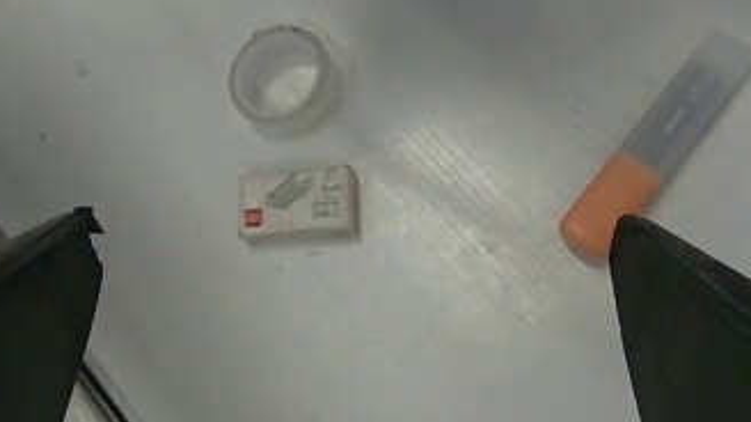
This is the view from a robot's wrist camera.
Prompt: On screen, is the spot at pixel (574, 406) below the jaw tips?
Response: yes

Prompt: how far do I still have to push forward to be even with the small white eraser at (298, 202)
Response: about 15.5 cm

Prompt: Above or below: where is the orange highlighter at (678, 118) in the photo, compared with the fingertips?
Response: above

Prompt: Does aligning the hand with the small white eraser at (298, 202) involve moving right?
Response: no

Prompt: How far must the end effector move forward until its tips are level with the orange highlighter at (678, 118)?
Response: about 17.8 cm

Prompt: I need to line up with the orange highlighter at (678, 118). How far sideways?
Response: 13.5 cm to the right

